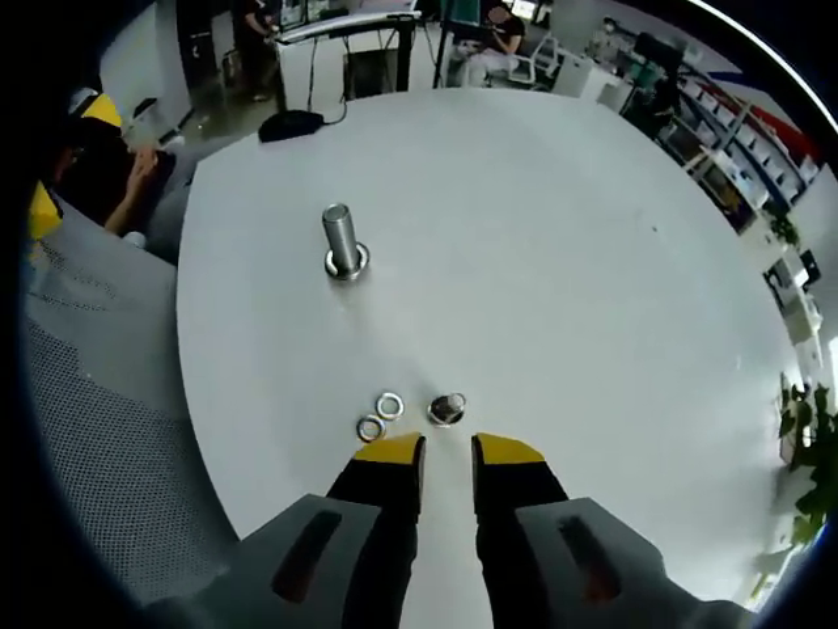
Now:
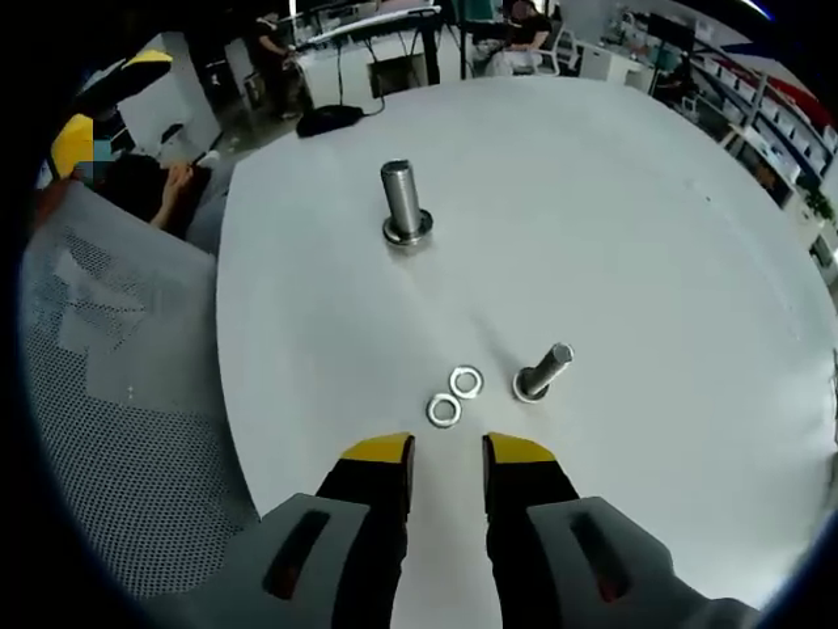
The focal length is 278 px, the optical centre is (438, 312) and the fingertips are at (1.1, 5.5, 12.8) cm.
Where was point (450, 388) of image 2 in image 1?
[377, 410]
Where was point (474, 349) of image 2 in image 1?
[399, 378]
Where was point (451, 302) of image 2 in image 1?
[380, 335]
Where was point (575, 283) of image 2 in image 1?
[498, 321]
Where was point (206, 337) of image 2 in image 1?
[165, 341]
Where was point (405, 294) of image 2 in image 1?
[341, 325]
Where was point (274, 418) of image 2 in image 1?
[232, 426]
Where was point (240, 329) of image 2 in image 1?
[199, 344]
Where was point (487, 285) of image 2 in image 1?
[415, 321]
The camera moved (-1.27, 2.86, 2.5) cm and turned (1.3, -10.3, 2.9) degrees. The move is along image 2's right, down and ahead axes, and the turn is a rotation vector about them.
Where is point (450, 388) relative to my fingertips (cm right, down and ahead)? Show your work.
Same point in image 1: (377, 410)
Lens distortion: too large to triangulate
Estimated depth ~ 14.9 cm
Right of the camera = (x - centre x) * depth / focal length = (450 - 438) * 14.9 / 278 = 0.6 cm
Down from the camera = (y - centre y) * depth / focal length = (388 - 312) * 14.9 / 278 = 4.1 cm
Offset = (right, down, depth) - fingertips = (0.6, 4.1, 14.9) - (1.1, 5.5, 12.8) = (-0.5, -1.4, 2.1) cm
Would closing now pinch that exact spot? no
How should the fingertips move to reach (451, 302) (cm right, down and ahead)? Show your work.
Same point in image 1: (380, 335)
Lens distortion: small
Without the rotation = (380, 335) rotated by (-1.3, 10.3, -2.9) degrees = (432, 342)
Shift in y = 342 - 302 = 40 px
Pixels from centre = 342 - 312 = 30 px
Depth = (focal length * move down - pixels from centre * move ahead) / shift = (278 * 2.86 - 30 * 2.5) / 40 = (795.08 - 75) / 40 = 720.08 / 40 = 18.0 cm
Right of the camera = (x - centre x) * depth / focal length = (451 - 438) * 18.0 / 278 = 0.8 cm
Down from the camera = (y - centre y) * depth / focal length = (302 - 312) * 18.0 / 278 = -0.6 cm
Offset = (right, down, depth) - fingertips = (0.8, -0.6, 18.0) - (1.1, 5.5, 12.8) = (-0.3, -6.1, 5.2) cm
Would closing now pinch that exact spot? no
